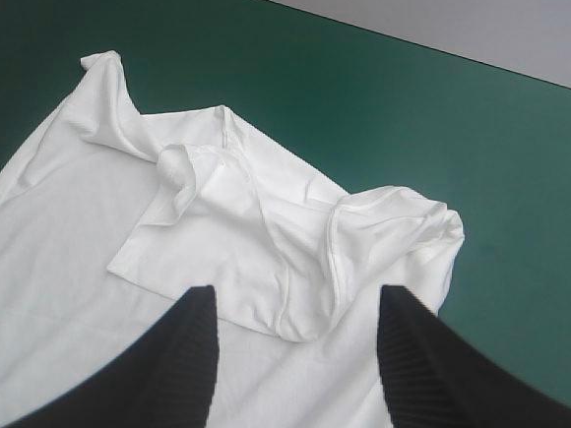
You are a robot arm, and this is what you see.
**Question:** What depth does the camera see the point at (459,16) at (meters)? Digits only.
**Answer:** 0.62

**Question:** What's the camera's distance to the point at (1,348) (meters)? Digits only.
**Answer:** 0.49

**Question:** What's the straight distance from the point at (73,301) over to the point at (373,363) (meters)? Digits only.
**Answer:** 0.31

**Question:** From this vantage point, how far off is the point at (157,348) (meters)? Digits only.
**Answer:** 0.09

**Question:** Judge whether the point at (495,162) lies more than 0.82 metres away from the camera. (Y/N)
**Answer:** N

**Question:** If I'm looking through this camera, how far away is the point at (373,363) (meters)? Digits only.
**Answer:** 0.45

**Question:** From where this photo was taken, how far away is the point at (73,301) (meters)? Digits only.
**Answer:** 0.51

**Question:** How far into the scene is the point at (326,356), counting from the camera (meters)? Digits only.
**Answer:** 0.46

